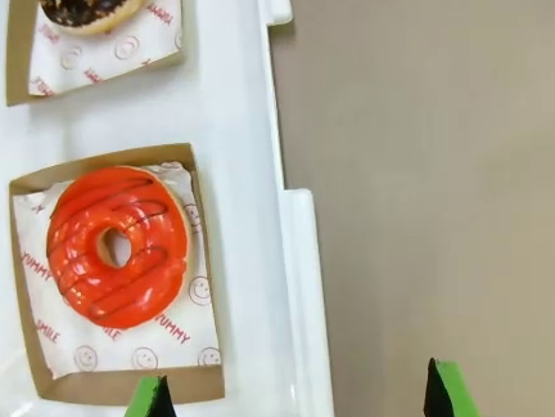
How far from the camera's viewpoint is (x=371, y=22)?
0.907 ft

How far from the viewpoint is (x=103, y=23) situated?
27.1 centimetres

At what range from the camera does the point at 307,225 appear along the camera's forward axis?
0.806ft

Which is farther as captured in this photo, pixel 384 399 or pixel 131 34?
pixel 131 34

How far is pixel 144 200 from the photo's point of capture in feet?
0.809

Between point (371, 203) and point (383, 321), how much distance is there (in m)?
0.070

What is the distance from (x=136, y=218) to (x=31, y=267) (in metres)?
0.095

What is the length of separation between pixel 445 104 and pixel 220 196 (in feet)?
0.484

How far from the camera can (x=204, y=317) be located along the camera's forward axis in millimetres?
274

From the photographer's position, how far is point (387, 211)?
0.270 metres

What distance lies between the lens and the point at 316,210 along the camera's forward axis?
276 millimetres

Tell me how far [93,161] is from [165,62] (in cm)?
7.3

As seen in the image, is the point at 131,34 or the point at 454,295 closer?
the point at 454,295

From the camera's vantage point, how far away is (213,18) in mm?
282

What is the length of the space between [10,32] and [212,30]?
14.7 cm

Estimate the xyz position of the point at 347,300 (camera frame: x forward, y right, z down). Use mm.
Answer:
(270, 42, 54)

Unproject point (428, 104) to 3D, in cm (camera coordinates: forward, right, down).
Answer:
(27.0, 9.2, -6.4)

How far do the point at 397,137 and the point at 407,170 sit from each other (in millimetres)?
21

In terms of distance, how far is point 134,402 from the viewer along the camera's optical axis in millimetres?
118

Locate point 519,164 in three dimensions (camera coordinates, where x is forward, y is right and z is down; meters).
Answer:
(0.260, 0.149, -0.029)
